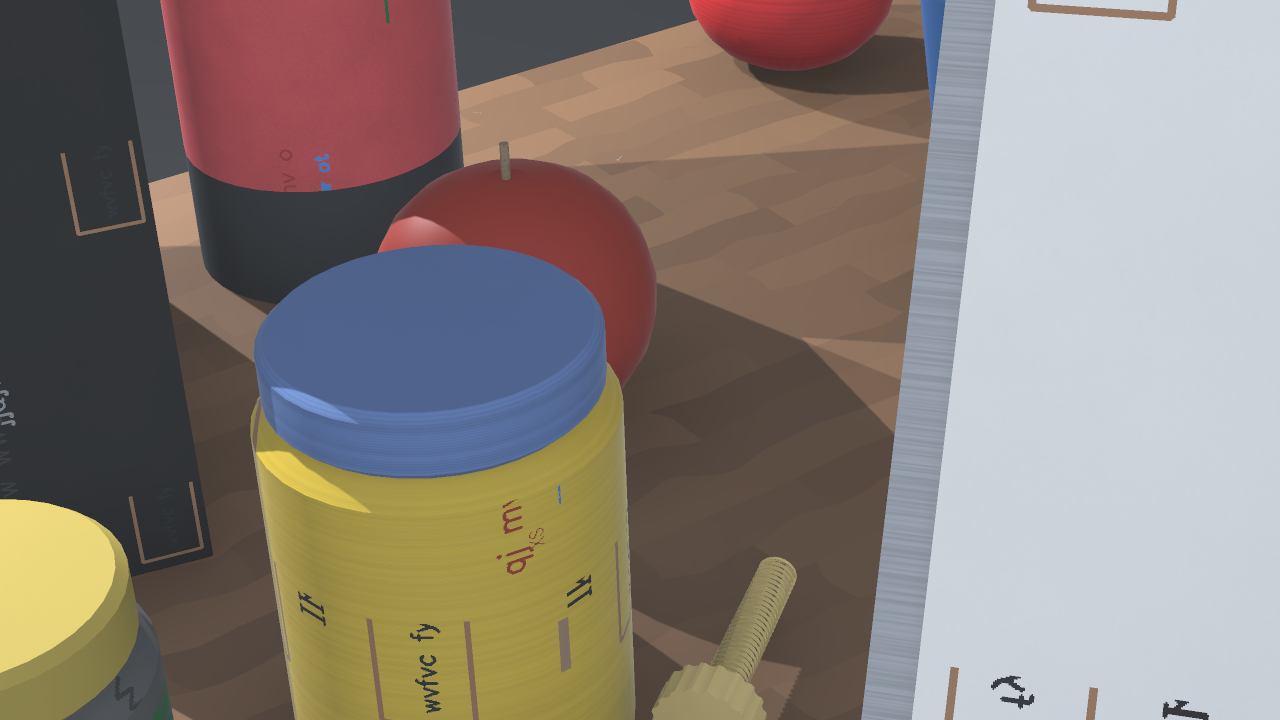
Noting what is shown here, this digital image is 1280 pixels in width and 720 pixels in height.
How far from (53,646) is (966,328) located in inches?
6.57

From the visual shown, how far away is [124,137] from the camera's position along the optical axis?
458 millimetres

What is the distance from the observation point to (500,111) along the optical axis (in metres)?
0.753

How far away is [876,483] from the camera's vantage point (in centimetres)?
54.1

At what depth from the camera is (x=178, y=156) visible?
2.251 meters

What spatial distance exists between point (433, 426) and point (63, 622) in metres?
0.076

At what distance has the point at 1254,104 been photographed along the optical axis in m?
0.353

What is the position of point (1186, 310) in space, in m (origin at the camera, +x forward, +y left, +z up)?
(0.354, -0.096, 0.009)

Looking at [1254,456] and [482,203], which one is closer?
[1254,456]

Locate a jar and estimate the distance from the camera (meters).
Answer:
(446, 491), 0.384 meters

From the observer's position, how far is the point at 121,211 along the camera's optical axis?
46.6 centimetres

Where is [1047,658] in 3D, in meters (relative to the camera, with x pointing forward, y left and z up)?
(0.356, -0.072, -0.053)

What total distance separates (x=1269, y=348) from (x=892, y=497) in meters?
0.070

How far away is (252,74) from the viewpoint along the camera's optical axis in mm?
592

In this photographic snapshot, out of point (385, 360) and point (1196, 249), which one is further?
point (385, 360)

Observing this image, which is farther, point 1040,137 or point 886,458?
point 886,458

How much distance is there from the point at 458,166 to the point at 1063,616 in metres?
0.337

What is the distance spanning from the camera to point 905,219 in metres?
0.670
